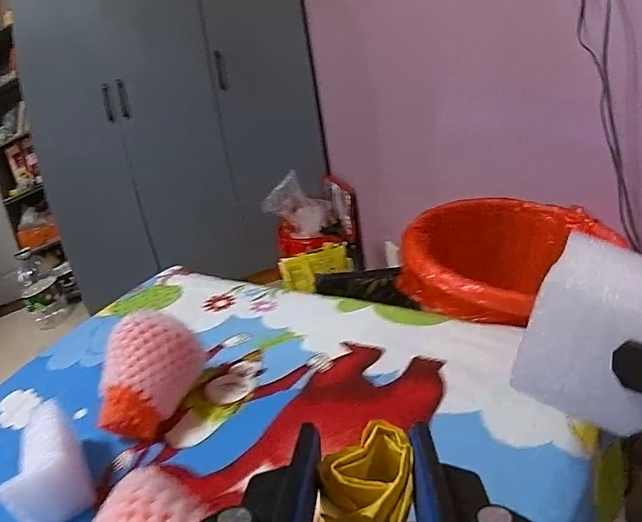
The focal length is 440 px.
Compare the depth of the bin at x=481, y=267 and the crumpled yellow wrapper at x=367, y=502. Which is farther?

The bin.

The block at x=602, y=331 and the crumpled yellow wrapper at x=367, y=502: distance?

105 mm.

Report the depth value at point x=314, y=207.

1792 mm.

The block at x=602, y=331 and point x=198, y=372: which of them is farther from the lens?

Point x=198, y=372.

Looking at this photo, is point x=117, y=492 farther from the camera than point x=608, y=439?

No.

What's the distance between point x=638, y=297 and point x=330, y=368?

251 mm.

